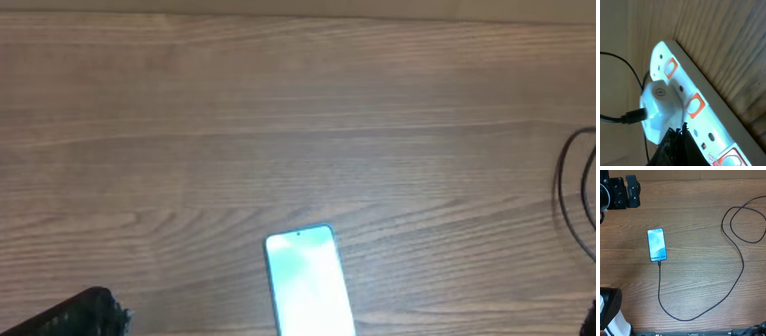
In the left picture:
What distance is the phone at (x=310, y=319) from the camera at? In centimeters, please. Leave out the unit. 51.5
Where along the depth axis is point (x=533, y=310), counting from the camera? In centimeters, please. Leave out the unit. 53.5
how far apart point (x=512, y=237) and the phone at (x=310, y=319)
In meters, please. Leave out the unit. 0.257
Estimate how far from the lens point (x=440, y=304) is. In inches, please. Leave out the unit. 21.0
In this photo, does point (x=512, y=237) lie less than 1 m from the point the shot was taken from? yes
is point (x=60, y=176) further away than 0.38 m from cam yes
